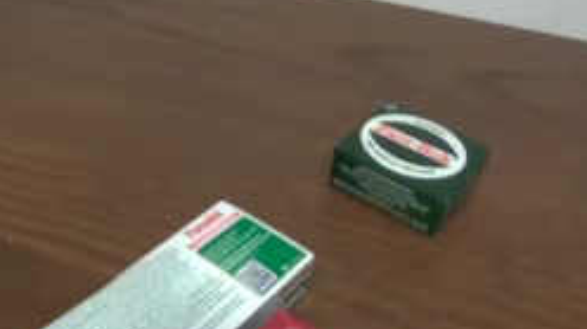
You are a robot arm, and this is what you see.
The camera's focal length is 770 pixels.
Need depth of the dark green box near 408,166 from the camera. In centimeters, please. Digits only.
38.3
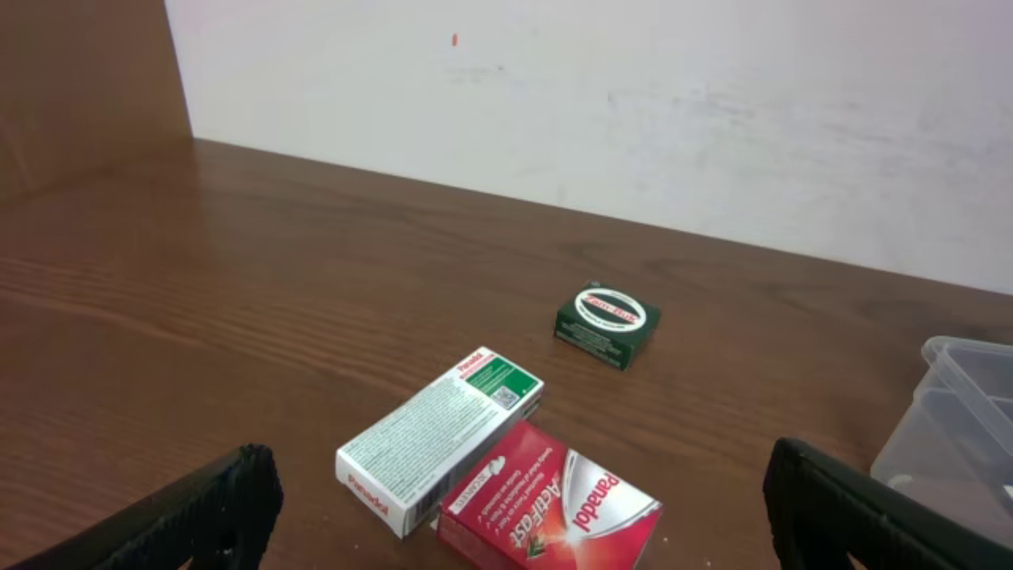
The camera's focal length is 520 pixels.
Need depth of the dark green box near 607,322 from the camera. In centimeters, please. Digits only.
38.5
